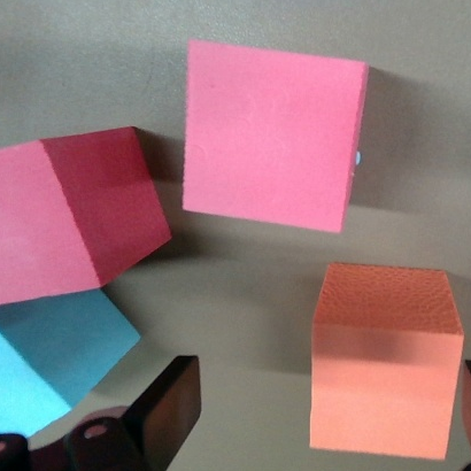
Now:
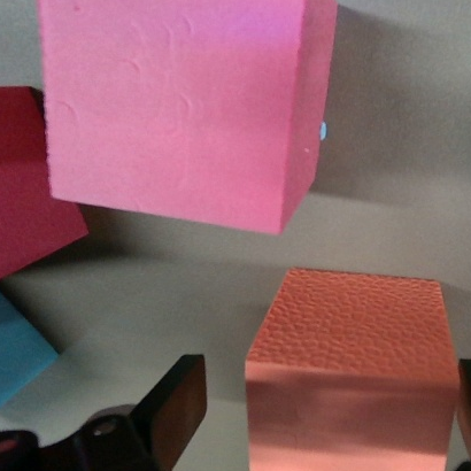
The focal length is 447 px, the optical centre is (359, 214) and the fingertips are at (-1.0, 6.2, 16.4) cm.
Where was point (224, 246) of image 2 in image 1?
[279, 246]
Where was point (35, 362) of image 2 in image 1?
[122, 344]
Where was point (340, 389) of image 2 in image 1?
[380, 343]
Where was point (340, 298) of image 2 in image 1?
[372, 283]
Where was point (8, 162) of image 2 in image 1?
[125, 184]
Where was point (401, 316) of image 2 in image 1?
[419, 295]
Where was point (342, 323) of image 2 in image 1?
[376, 299]
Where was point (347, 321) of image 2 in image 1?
[380, 298]
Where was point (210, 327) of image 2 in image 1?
[265, 312]
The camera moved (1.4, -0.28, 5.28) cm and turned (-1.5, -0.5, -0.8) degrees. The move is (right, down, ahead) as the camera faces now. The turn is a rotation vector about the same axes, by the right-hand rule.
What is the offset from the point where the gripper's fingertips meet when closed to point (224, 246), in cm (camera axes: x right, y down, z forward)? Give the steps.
Match in image 1: (279, 246)
Lens distortion: small
Corrected for the turn = (279, 246) rotated by (1.5, 0.5, 0.8) degrees = (283, 233)
Disparity in x = 283 − 224 = 59 px
Pixels from centre = 283 − 359 = -76 px
Depth = (focal length × move right − pixels from centre × move ahead) / disparity = (447 × 1.4 − (-76) × 5.28) / 59 = (625.8 − (-401.28)) / 59 = 1027.08 / 59 = 17.4 cm
Right of the camera = (x − centre x) × depth / focal length = (224 − 359) × 17.4 / 447 = -5.3 cm
Down from the camera = (y − centre y) × depth / focal length = (246 − 214) × 17.4 / 447 = 1.2 cm
From the fingertips = (right, down, depth) − fingertips = (-5.3, 1.2, 17.4) − (-1.0, 6.2, 16.4) = (-4.3, -5.0, 1.0) cm
If I closed now, would that point be between the fingertips? no
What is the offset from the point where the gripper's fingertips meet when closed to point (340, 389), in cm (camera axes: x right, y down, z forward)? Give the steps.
Match in image 1: (380, 343)
Lens distortion: small
Corrected for the turn = (380, 343) rotated by (1.5, 0.5, 0.8) degrees = (382, 331)
Disparity in y = 331 − 389 = -58 px
Pixels from centre = 331 − 214 = 117 px
Depth = (focal length × move down − pixels from centre × move ahead) / disparity = (447 × (-0.28) − 117 × 5.28) / (-58) = (-125.16 − 617.76) / (-58) = -742.92 / (-58) = 12.8 cm
Right of the camera = (x − centre x) × depth / focal length = (340 − 359) × 12.8 / 447 = -0.5 cm
Down from the camera = (y − centre y) × depth / focal length = (389 − 214) × 12.8 / 447 = 5.0 cm
From the fingertips = (right, down, depth) − fingertips = (-0.5, 5.0, 12.8) − (-1.0, 6.2, 16.4) = (0.5, -1.2, -3.6) cm
If I closed now, would that point be between the fingertips? maybe
